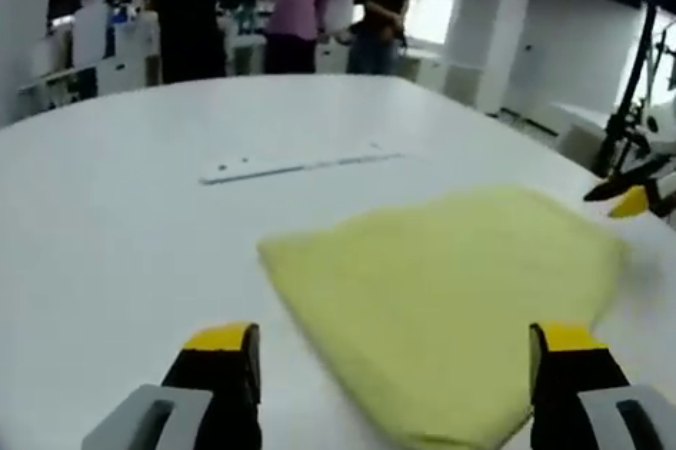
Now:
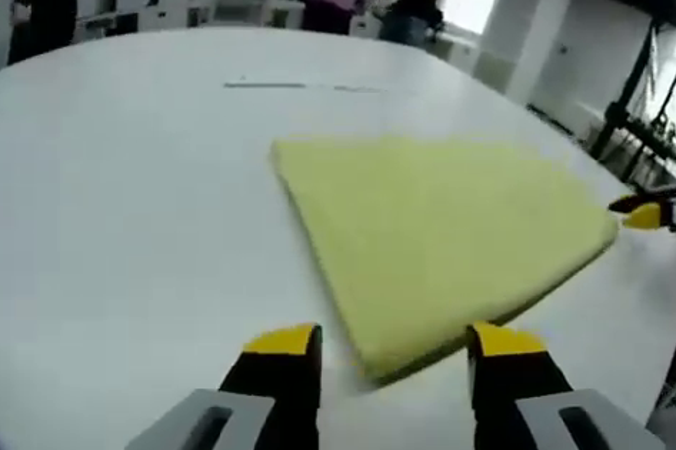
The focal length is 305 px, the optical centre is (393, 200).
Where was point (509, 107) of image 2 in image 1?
[513, 140]
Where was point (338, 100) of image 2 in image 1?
[346, 186]
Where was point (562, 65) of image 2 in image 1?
[529, 64]
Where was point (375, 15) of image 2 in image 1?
[339, 40]
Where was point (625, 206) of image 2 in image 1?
moved
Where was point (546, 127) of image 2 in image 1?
[554, 157]
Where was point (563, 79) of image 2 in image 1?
[532, 78]
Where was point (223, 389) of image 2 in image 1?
on the gripper
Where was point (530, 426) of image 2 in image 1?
on the gripper
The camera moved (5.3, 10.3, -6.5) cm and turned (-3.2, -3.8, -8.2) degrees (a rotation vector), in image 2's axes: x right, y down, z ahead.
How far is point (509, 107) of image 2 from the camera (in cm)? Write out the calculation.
Match in image 1: (513, 140)
Lens distortion: too large to triangulate
Depth ≈ 71.5 cm
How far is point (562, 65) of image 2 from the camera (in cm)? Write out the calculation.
Match in image 1: (529, 64)
Lens distortion: too large to triangulate
Depth ≈ 398.8 cm
